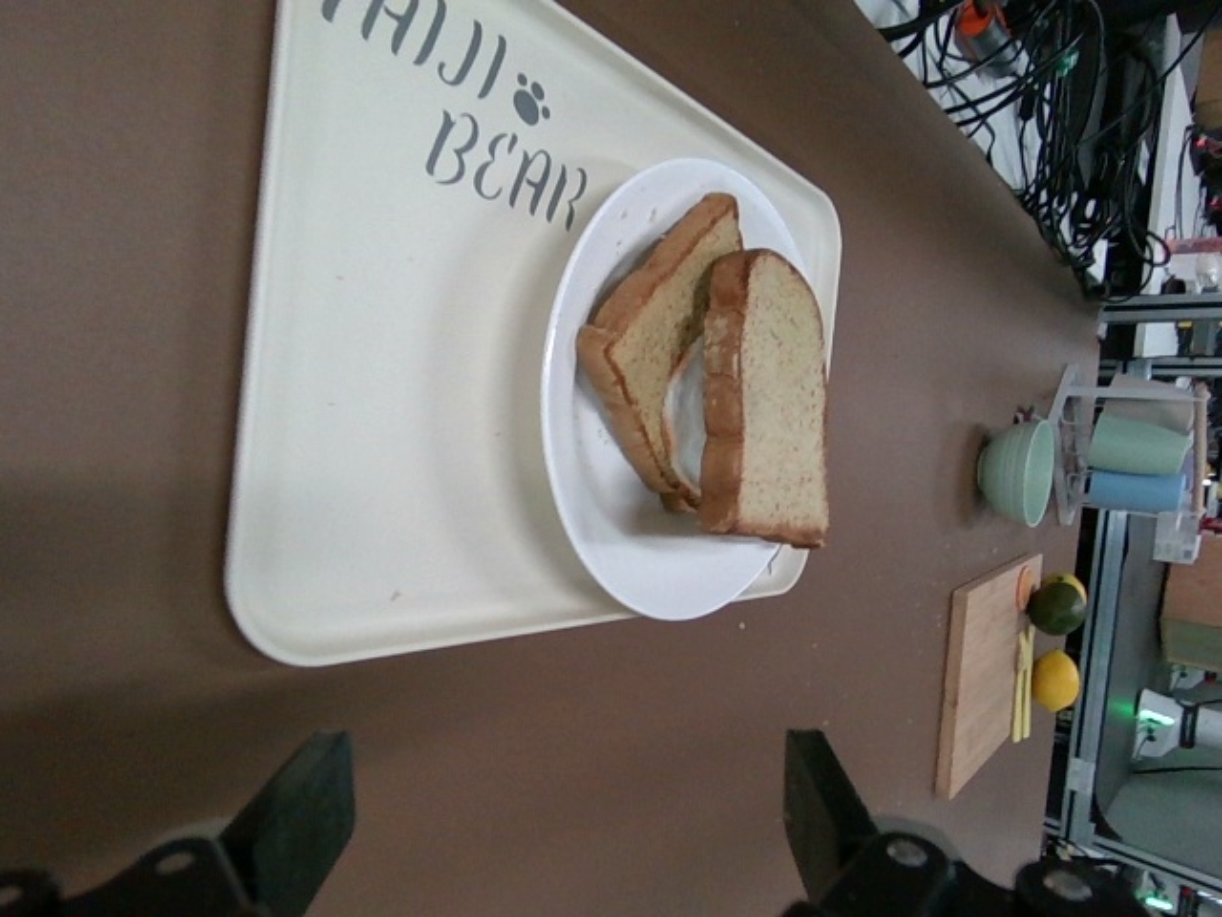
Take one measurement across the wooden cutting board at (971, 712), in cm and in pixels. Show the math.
Physical size: about 26.6 cm
Endpoints: (956, 794), (1000, 567)
Apparent size = sqrt((1000 - 956)^2 + (794 - 567)^2) = 231 px
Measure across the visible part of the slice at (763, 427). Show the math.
Physical size: about 13.4 cm
Endpoints: (763, 251), (763, 537)
Apparent size = 537 - 251 = 286 px
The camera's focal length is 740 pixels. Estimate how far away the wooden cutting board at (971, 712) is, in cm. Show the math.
Depth = focal length * physical size / apparent size = 740 * 26.6 / 231 = 85.2 cm
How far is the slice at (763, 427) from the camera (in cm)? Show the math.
Depth = focal length * physical size / apparent size = 740 * 13.4 / 286 = 34.7 cm
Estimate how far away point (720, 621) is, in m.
0.46
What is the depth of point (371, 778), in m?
0.28
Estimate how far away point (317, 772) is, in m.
0.13
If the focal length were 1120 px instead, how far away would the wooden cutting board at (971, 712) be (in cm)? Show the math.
Depth = focal length * physical size / apparent size = 1120 * 26.6 / 231 = 129.0 cm
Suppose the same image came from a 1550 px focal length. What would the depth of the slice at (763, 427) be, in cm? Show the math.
Depth = focal length * physical size / apparent size = 1550 * 13.4 / 286 = 72.6 cm
